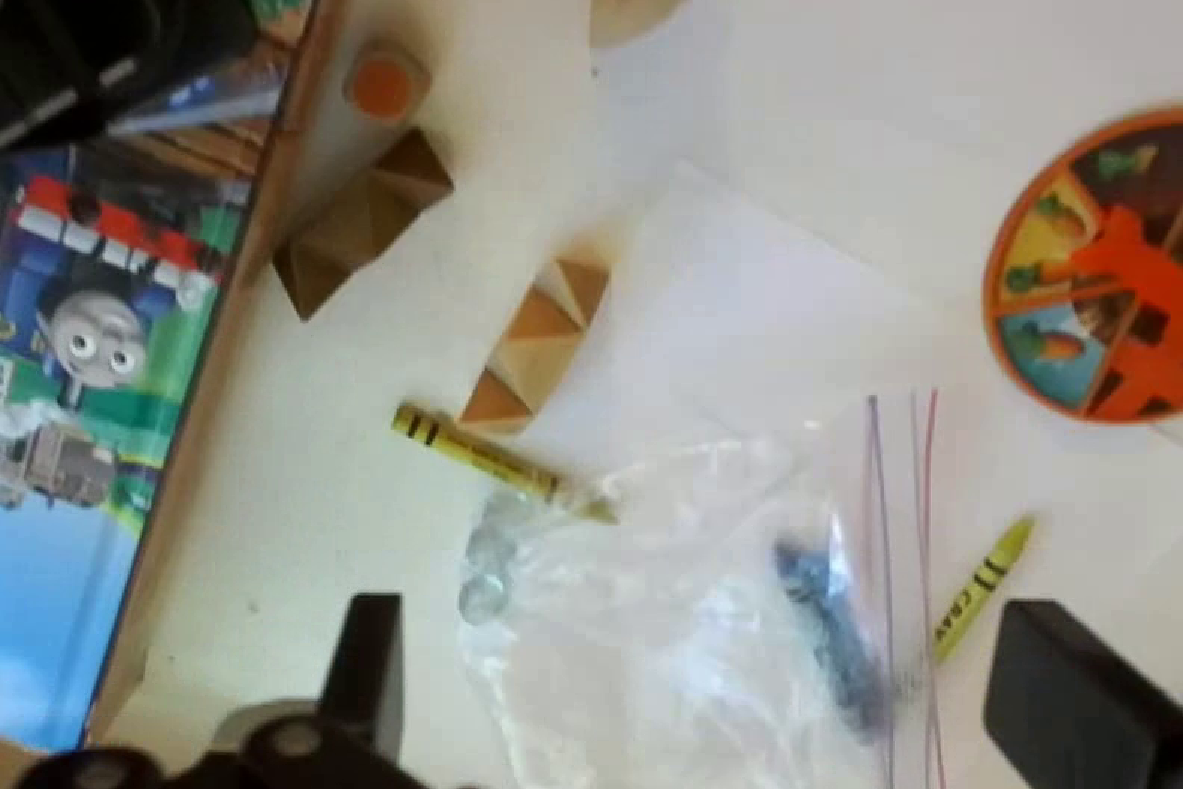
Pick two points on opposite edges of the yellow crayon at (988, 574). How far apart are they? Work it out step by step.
Physical size ≈ 5.7 cm
Edges: (935, 649), (1030, 517)
Size in pixels = sqrt((1030 - 935)^2 + (649 - 517)^2) = 163 px
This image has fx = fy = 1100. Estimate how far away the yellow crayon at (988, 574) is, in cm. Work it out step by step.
Depth = focal length * physical size / size in pixels = 1100 * 5.7 / 163 = 38.5 cm
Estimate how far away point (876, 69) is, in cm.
31.7
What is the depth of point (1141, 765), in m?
0.125
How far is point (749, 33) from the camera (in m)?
0.315
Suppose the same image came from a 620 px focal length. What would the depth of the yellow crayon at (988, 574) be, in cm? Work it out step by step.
Depth = focal length * physical size / size in pixels = 620 * 5.7 / 163 = 21.7 cm
